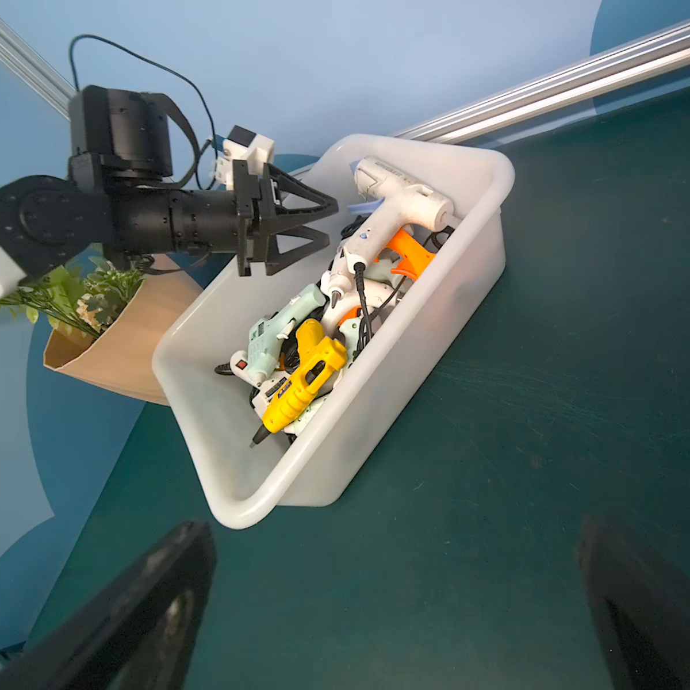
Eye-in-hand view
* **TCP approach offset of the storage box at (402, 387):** 266 millimeters
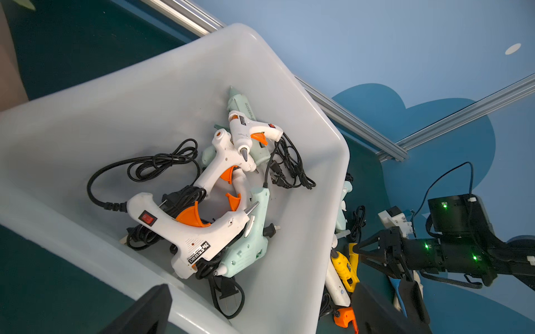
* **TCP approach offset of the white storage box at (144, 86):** 148 millimeters
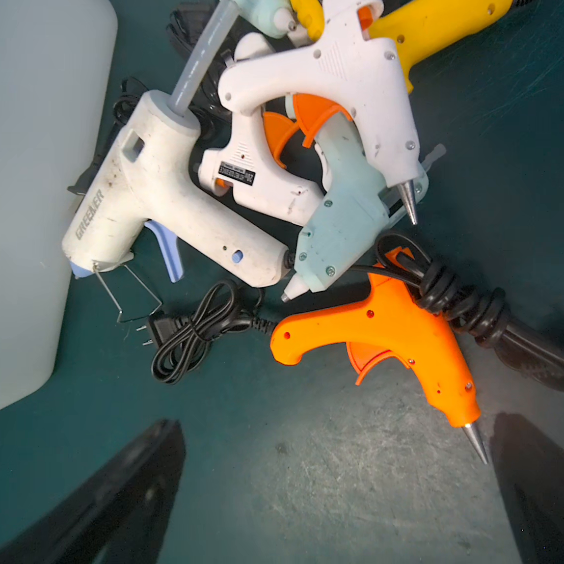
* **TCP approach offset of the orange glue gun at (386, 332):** 102 millimeters
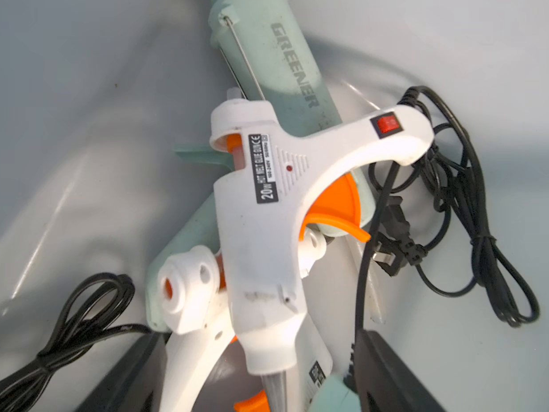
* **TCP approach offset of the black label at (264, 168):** 54 millimeters
